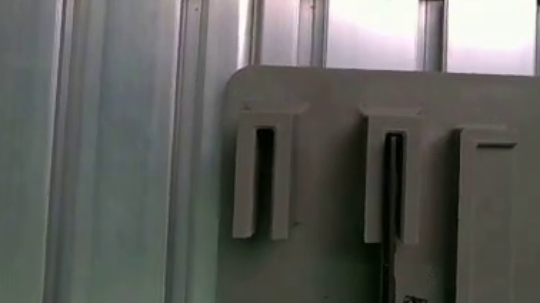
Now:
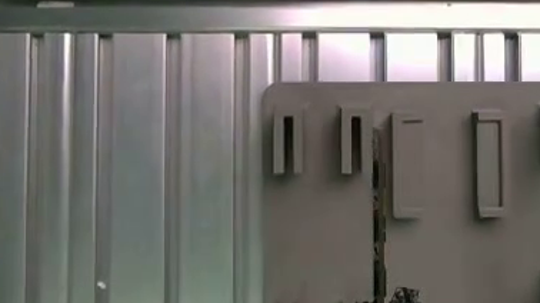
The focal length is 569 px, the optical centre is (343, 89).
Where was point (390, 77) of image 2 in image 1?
[453, 65]
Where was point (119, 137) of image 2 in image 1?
out of view
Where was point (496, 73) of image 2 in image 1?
out of view
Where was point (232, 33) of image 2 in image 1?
out of view
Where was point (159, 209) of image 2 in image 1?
[33, 280]
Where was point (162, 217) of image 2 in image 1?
[37, 296]
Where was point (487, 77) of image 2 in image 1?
out of view
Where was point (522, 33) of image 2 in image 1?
out of view
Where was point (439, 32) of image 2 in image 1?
out of view
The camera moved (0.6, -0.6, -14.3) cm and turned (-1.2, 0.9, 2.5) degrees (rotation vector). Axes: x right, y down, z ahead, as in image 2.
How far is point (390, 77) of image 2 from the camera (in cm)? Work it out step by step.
In image 1: (453, 65)
Lens distortion: small
With the camera's turn undone = (453, 65) rotated by (1.2, -0.9, -2.5) degrees = (442, 49)
Shift in x = 442 − 390 = 52 px
Pixels from centre = 442 − 343 = 99 px
Depth = (focal length × move right − pixels from centre × move ahead) / shift = (569 × 0.6 − 99 × (-14.3)) / 52 = (341.4 − (-1415.7)) / 52 = 1757.1 / 52 = 33.8 cm
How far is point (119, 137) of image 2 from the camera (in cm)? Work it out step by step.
In image 1: out of view, so can't triangulate
Depth ≈ 32.4 cm
